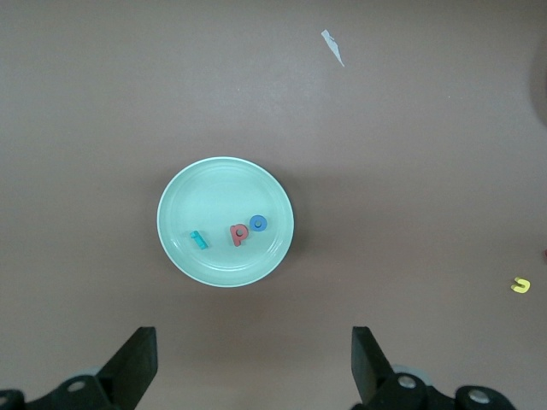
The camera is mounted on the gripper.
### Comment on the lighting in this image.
The lighting is soft and fairly dim, with faint shadows around the plate.

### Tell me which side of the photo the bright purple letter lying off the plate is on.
It's yellow, not purple, and on the right.

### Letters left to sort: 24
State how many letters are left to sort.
24 letters

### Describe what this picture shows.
A pale teal plate holding three small colorful letter-shaped pieces sits on a plain grayish-brown surface, with a yellow piece to the right, a whitish scrap above, and black gripper parts along the bottom edge.

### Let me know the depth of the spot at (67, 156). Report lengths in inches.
18.8 in

